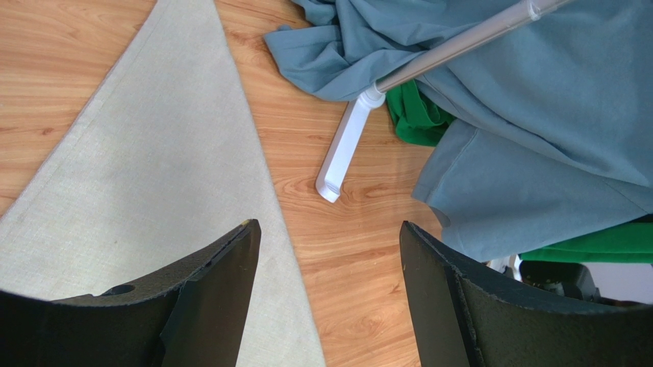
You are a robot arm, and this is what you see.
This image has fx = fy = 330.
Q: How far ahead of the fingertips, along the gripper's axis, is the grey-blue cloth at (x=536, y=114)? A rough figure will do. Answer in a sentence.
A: The grey-blue cloth at (x=536, y=114) lies ahead of the gripper tips, along the gripper axis, by 8 in.
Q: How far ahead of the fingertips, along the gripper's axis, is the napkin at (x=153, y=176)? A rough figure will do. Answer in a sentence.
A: The napkin at (x=153, y=176) lies ahead of the gripper tips, along the gripper axis, by 6 in.
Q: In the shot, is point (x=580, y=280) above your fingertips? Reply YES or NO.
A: NO.
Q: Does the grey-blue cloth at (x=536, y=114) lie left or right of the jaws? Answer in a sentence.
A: Relative to my fingers, the grey-blue cloth at (x=536, y=114) is on my right.
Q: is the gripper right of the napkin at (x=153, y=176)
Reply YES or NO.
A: YES
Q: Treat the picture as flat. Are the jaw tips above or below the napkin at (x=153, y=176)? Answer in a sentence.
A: The jaw tips appear below the napkin at (x=153, y=176) in the picture.
